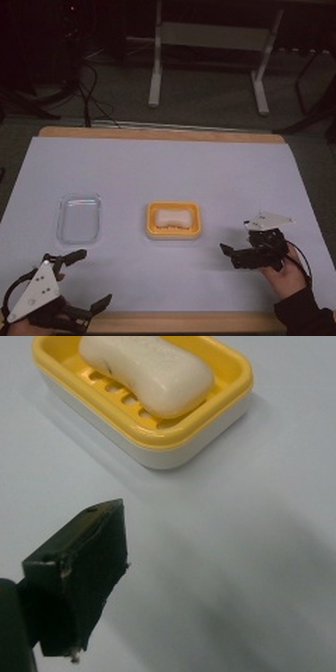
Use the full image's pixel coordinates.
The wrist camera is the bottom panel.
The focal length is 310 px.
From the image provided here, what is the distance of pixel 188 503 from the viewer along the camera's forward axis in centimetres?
18.4

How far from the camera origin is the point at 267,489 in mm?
184

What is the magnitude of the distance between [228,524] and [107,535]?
113mm

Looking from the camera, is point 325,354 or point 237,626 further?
point 325,354

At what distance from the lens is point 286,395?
8.79 inches

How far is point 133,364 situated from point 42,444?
0.263 ft

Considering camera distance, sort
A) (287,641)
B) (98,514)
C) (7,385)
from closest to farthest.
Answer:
1. (98,514)
2. (287,641)
3. (7,385)

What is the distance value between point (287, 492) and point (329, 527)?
3.3 centimetres

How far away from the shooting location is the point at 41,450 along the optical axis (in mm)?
211

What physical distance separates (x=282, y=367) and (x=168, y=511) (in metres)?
0.160

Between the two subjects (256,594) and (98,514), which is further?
(256,594)

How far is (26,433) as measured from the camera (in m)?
0.219

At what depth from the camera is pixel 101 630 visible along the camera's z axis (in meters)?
0.154

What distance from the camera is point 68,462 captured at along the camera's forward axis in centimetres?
20.5

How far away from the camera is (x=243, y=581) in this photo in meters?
0.158

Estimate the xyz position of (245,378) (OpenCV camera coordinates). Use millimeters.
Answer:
(48, -77, 181)

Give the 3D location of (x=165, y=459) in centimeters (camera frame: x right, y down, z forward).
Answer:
(-0.1, -2.5, 17.4)
